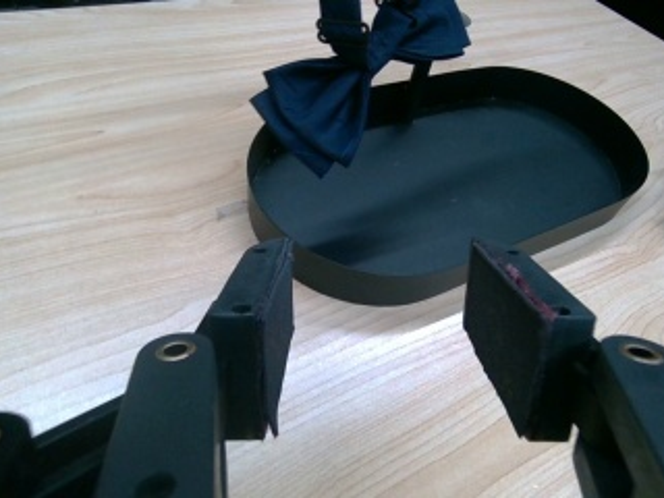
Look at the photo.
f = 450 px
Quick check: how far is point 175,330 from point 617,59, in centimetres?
53 centimetres or so.
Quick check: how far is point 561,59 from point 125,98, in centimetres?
42 centimetres or so.
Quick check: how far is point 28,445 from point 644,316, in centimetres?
31 centimetres or so.
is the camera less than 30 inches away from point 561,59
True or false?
True
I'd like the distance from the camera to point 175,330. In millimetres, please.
That's 221 millimetres.
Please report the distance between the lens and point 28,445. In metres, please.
I'd estimate 0.06 metres.
